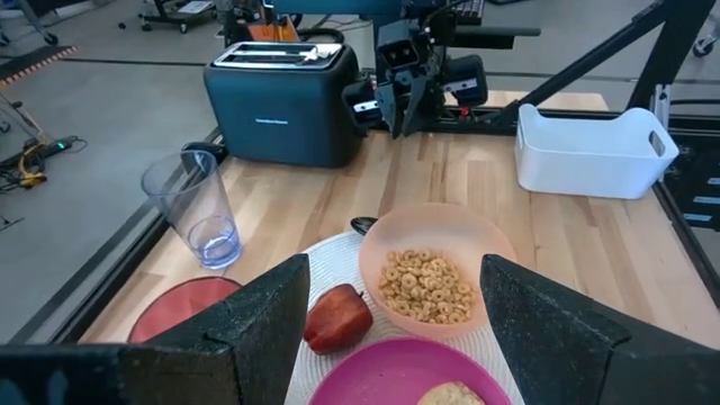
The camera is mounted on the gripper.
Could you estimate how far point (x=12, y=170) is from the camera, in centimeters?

227.0 centimeters

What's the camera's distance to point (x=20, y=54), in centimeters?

372.8 centimeters

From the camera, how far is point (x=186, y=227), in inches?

17.1 inches

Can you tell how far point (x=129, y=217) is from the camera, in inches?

74.9 inches

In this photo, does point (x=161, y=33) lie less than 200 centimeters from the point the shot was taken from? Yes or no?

No

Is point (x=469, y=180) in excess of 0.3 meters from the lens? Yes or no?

Yes

